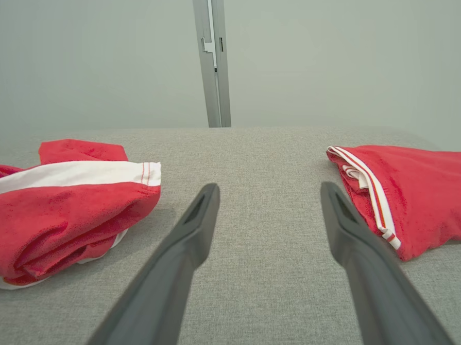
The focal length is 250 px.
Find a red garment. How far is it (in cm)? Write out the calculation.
Pixel: (32, 220)
Opposite edges: (27, 169), (58, 271)
Span in the image = sqrt((58 - 27)**2 + (271 - 169)**2) = 107 px
Physical span ~ 8.9 cm
Depth = focal length * physical span / span in the image = 250 * 8.9 / 107 = 20.8 cm
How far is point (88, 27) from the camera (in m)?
0.63
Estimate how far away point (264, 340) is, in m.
0.18
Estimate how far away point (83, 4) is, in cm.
59.9
